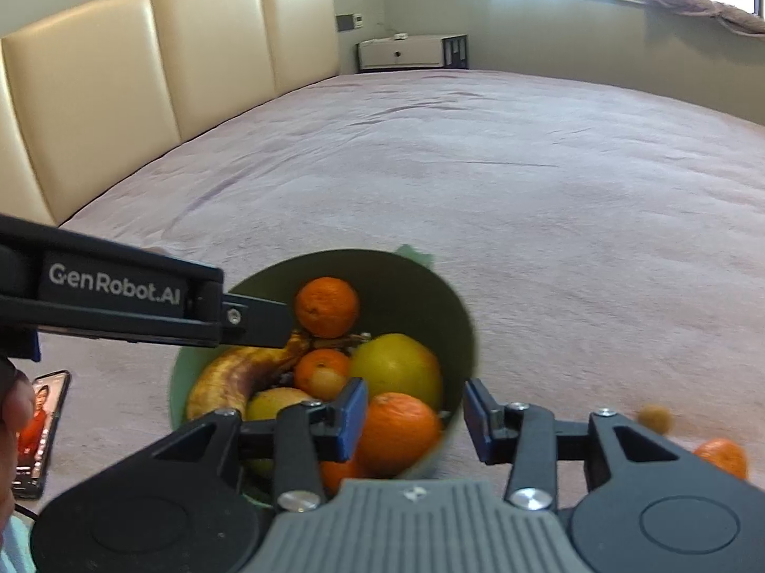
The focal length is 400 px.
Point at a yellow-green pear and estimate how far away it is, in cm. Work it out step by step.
Location: (396, 366)
Edge pixels: (351, 360), (441, 376)
Size in pixels = √((441 − 351)² + (376 − 360)²) = 91 px
Actual size ≈ 5.7 cm
Distance from the camera = focal length × actual size ÷ size in pixels = 400 × 5.7 ÷ 91 = 25.1 cm
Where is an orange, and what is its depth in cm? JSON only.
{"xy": [723, 458], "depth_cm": 16.4}
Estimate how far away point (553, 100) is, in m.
0.92
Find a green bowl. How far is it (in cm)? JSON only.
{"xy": [454, 308], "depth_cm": 24.0}
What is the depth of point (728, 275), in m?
0.33
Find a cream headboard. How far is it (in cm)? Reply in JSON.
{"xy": [158, 71], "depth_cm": 78.0}
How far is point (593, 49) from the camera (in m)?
1.61
